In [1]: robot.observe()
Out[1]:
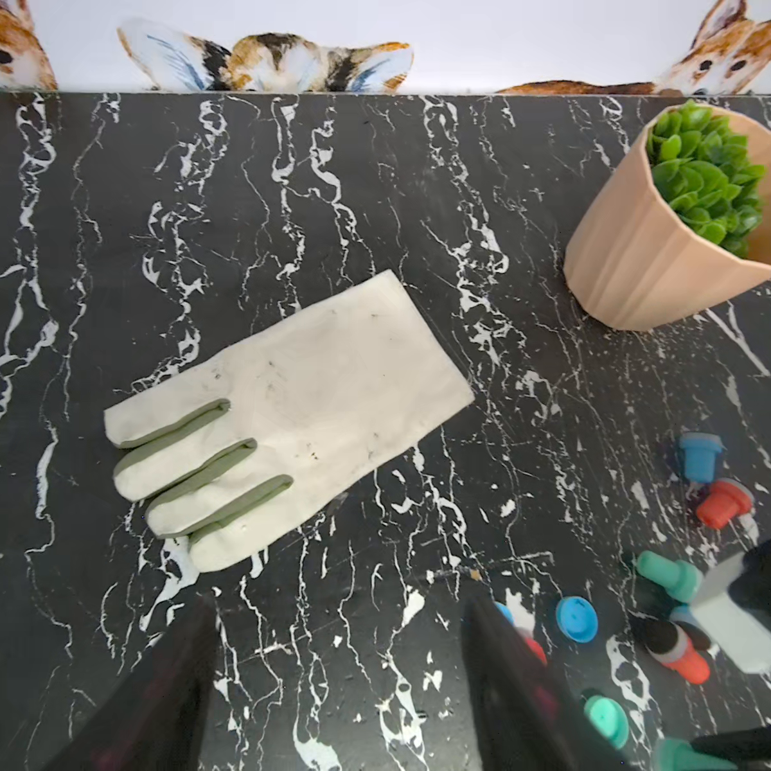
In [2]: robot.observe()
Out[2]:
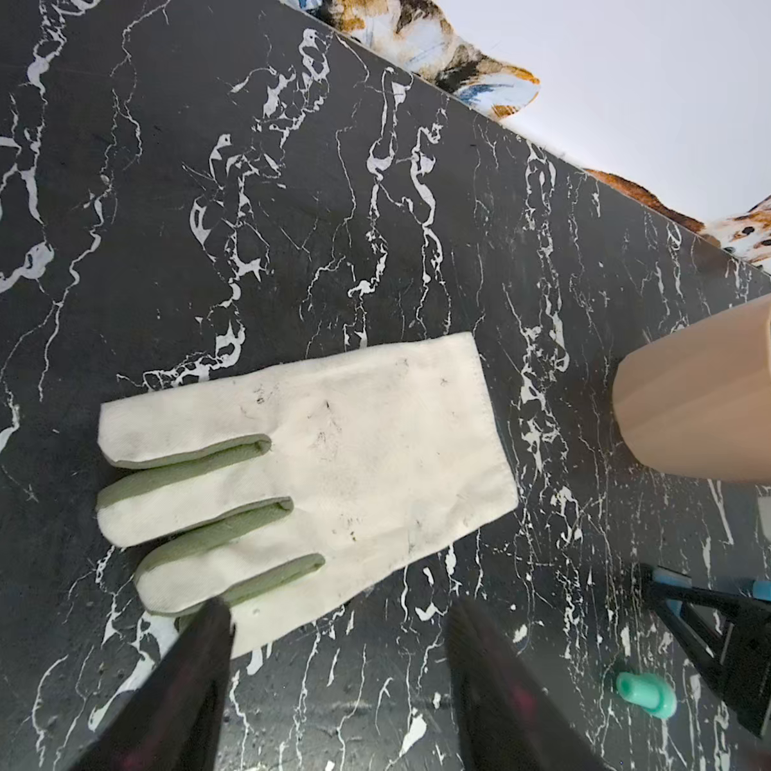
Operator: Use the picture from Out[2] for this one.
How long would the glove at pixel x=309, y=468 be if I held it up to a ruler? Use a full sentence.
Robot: The maximum extent of the glove at pixel x=309, y=468 is roughly 10.1 inches.
